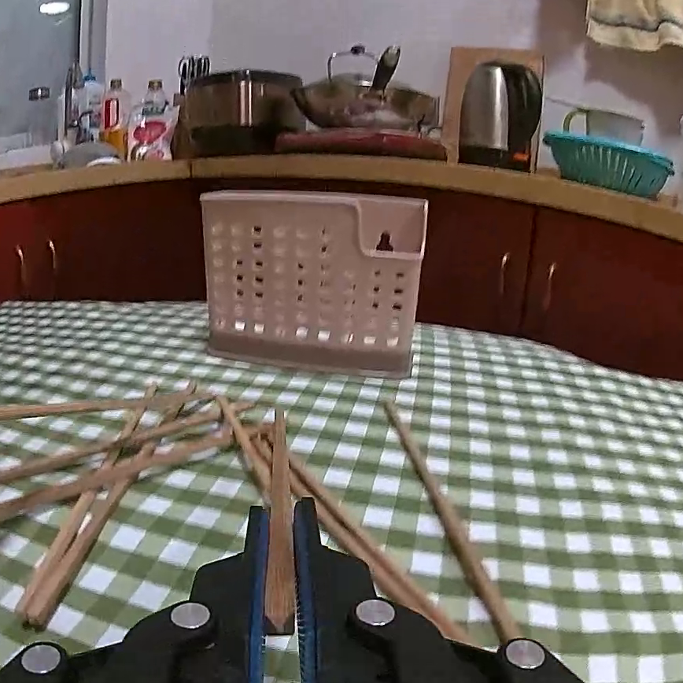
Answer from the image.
Quick one: depth of the kettle at (500, 121)? In millimeters, please. No need to be exact. Format: JSON
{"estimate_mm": 697}
So how far away from us is the chopstick at (486, 590) in this picture? In millimeters, please. No need to be exact. Format: JSON
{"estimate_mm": 185}
In the real world, how wide is the pale perforated utensil holder at (311, 277)? In millimeters, please. No need to be exact. Format: JSON
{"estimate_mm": 176}
Estimate depth: the pale perforated utensil holder at (311, 277). In millimeters, please. No need to be exact. Format: JSON
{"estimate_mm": 368}
